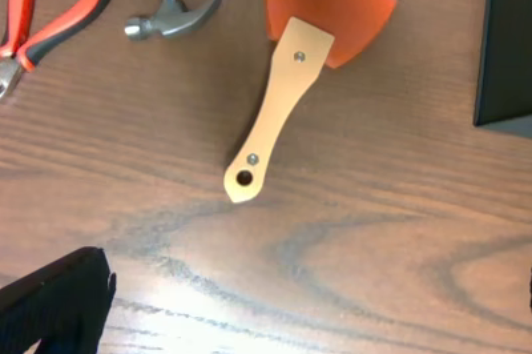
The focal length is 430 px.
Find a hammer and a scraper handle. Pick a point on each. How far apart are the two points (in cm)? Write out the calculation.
Hammer: at (173, 21), depth ≈ 28.3 cm
Scraper handle: at (306, 41), depth ≈ 29.4 cm
Offset in the image plane ≈ 8.8 cm
Depth offset = 29.4 - 28.3 = 1.1 cm
Distance = sqrt(offset in the image plane^2 + depth offset^2) = sqrt(8.8^2 + 1.1^2) = 8.9 cm
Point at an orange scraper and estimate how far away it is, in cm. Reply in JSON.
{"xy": [329, 12], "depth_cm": 30.8}
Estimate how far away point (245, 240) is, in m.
0.284
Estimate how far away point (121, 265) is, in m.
0.269
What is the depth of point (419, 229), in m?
0.305
